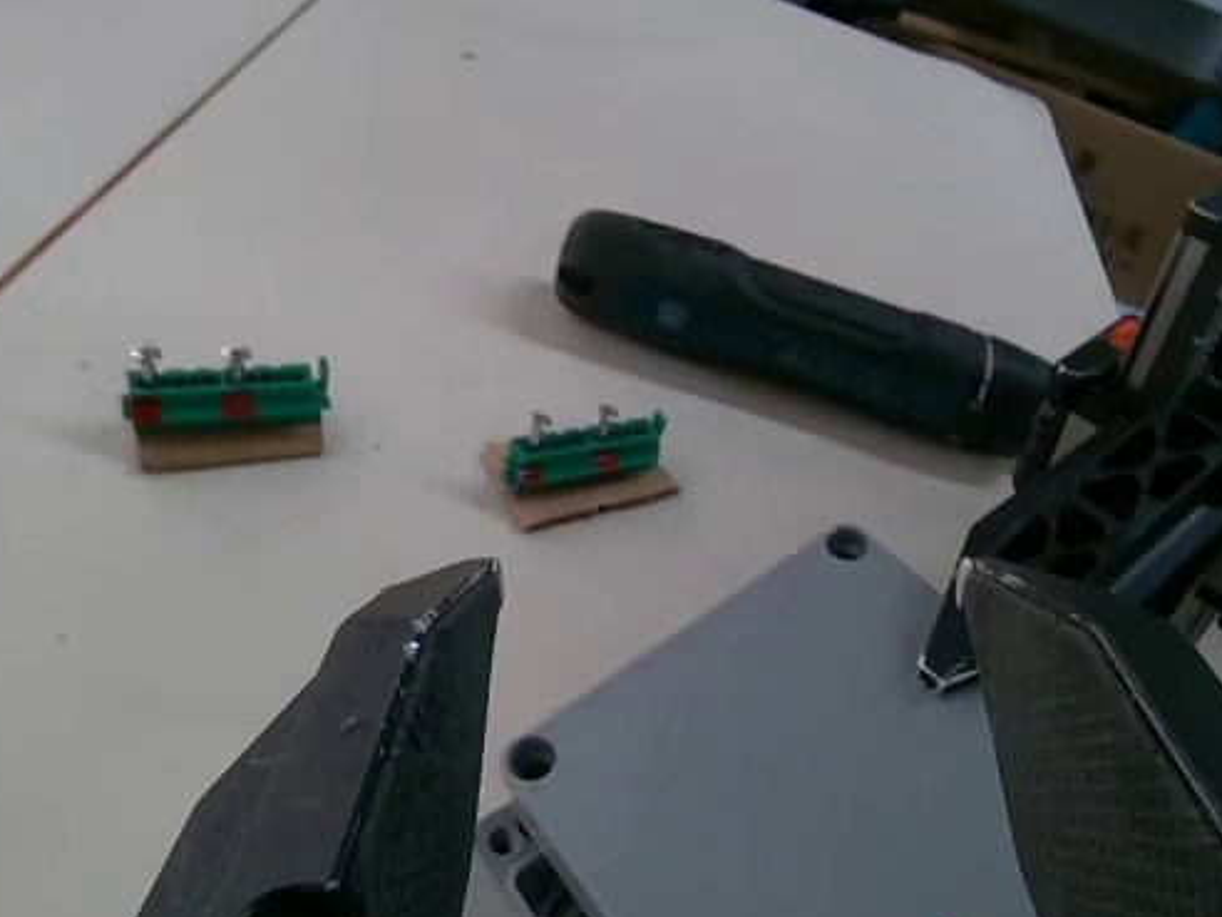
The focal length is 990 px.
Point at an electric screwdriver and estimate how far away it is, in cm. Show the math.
Position in the image: (801, 331)
Opposite edges: (782, 383), (816, 279)
Size in the image = √((816 - 782)² + (383 - 279)²) = 109 px
Physical size ≈ 3.5 cm
Distance = focal length × physical size / size in the image = 990 × 3.5 / 109 = 31.8 cm
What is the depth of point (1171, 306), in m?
0.18
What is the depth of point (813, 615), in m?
0.18
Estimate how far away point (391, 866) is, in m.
0.06
